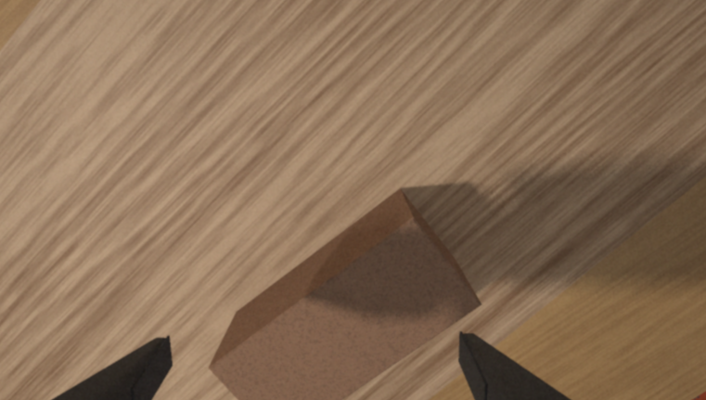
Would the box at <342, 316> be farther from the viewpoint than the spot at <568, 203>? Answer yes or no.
no
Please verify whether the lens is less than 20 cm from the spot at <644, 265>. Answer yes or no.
no
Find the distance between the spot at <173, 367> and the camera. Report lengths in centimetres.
29.0
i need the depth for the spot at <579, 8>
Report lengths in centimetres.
24.6
